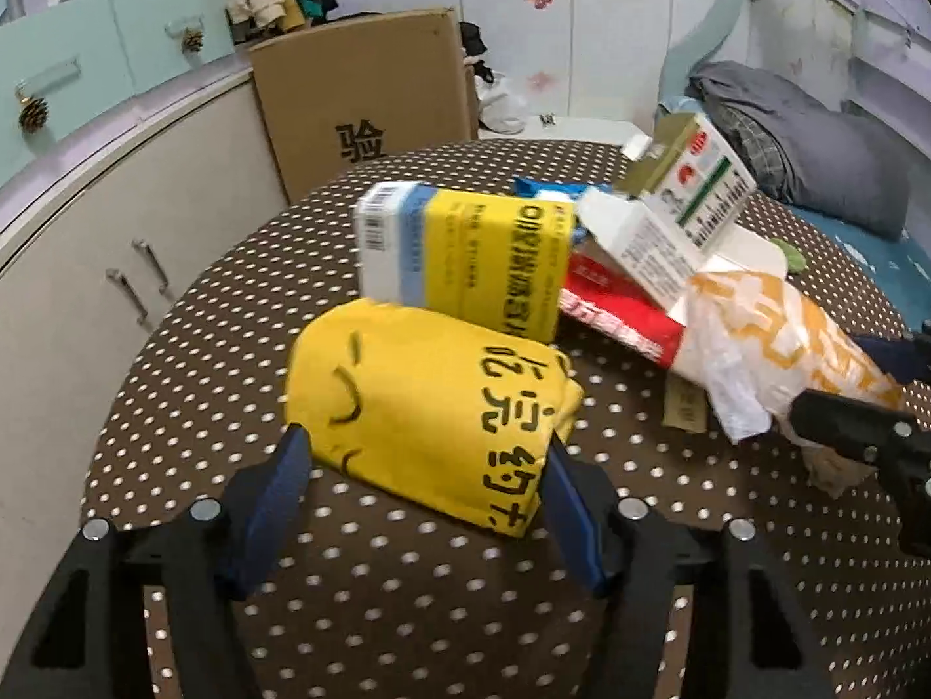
Picture-wise, is the yellow packet at (x=433, y=406) up or down from the white medicine box at (x=676, y=216)?
[A] down [B] up
=> A
Suppose the fingers open to 1 inch. Is the yellow packet at (x=433, y=406) narrow enough to slip between them?
[A] Yes [B] No
=> B
To bring the yellow packet at (x=433, y=406) to the red packet at (x=617, y=314), should the robot move it toward the left or the right side of the image?
[A] right [B] left
=> A
Which direction, right or left, would a robot push the yellow packet at (x=433, y=406) to get it to the white medicine box at (x=676, y=216)?
[A] right [B] left
=> A
